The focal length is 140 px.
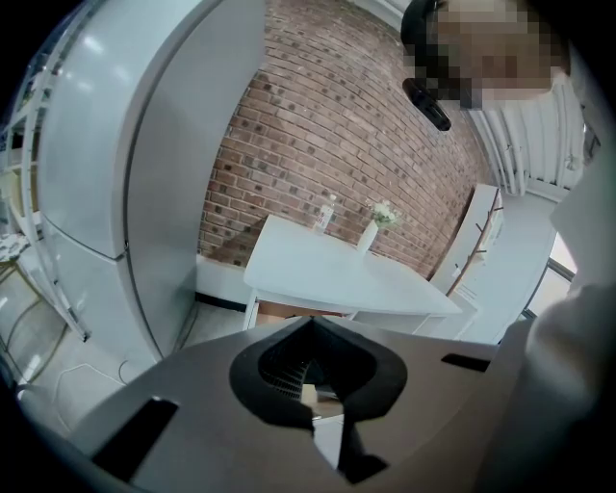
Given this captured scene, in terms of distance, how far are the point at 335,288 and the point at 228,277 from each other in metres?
0.728

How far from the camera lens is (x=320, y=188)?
2.509ft

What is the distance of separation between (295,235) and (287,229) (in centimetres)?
5.7

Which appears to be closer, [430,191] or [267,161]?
[267,161]

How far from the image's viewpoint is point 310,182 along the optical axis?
0.741 m

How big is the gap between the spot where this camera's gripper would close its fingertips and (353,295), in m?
0.280

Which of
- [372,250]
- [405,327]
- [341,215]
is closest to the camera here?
[405,327]

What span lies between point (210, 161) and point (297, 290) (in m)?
0.645

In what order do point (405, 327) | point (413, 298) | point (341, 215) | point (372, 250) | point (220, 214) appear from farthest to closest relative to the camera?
point (372, 250) → point (341, 215) → point (220, 214) → point (405, 327) → point (413, 298)

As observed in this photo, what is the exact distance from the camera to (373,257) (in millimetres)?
859

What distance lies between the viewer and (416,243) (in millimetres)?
1094

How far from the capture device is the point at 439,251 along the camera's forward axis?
4.066ft

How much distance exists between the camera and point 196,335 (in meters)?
0.616

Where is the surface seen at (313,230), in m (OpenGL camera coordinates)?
(0.022, 0.072, -0.754)

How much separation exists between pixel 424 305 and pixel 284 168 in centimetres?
90.8

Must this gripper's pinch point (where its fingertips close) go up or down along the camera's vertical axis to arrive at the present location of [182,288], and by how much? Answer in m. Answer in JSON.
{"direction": "down", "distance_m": 0.164}

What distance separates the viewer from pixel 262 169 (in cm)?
66.5

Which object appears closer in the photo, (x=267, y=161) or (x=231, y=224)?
(x=267, y=161)

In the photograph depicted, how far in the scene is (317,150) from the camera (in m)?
0.678

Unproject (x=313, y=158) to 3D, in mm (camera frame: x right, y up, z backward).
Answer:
(22, 450, -692)

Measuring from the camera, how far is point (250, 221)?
75.7 centimetres

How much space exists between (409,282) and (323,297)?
0.649 m

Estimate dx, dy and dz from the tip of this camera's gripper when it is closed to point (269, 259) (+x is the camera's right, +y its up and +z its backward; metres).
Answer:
(-0.105, 0.017, -0.232)

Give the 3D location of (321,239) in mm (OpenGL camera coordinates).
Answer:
(66, 26, -740)

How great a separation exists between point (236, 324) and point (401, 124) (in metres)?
1.683

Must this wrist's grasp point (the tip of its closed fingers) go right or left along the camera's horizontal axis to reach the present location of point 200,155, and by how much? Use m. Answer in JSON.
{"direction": "left", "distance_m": 0.403}

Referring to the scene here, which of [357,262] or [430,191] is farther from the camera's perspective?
[430,191]
